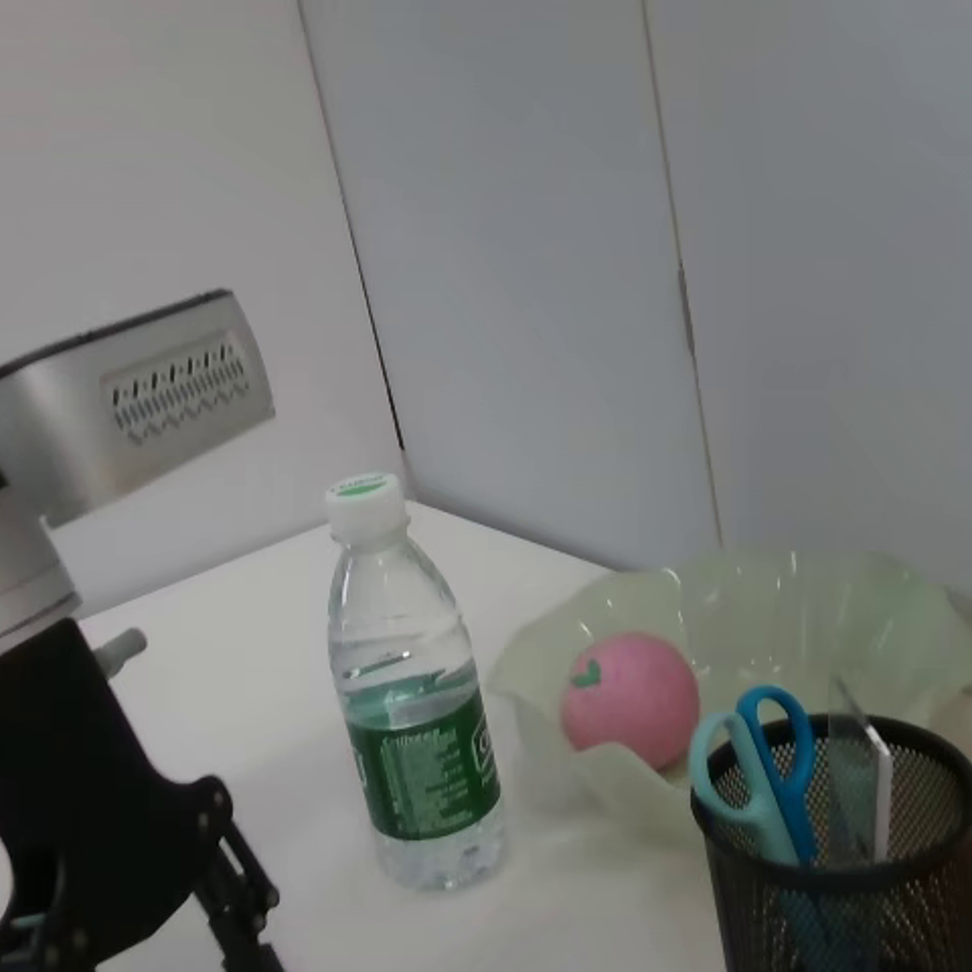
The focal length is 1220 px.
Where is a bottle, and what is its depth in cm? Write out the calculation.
Position in the image: (410, 732)
Edge pixels: (363, 474), (449, 888)
Size in pixels = √((449 - 363)² + (888 - 474)²) = 423 px
Physical size ≈ 18.1 cm
Distance = focal length · physical size / size in pixels = 1220 · 18.1 / 423 = 52.2 cm
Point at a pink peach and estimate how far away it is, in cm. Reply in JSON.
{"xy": [626, 691], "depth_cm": 55.4}
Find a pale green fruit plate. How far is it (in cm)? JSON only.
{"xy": [845, 610], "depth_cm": 60.8}
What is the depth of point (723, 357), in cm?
65.6
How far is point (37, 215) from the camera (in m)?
0.862
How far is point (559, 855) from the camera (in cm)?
53.5
